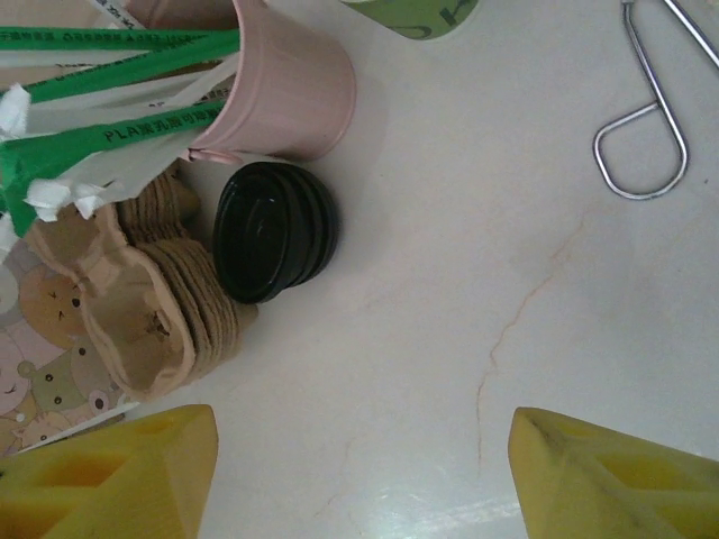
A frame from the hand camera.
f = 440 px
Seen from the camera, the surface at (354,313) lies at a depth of 13.0 in.
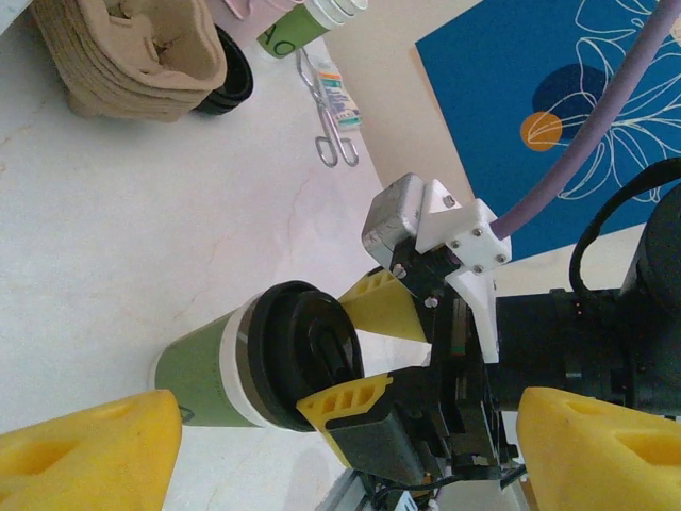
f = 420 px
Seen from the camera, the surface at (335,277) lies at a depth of 20.8 in.
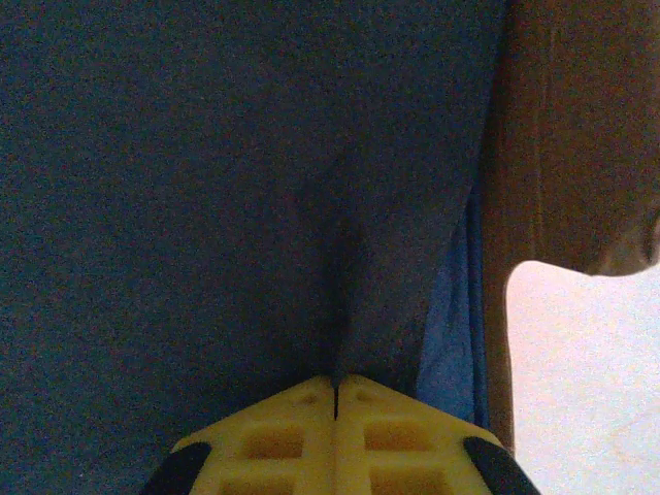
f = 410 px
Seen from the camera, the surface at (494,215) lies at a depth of 3.2 in.
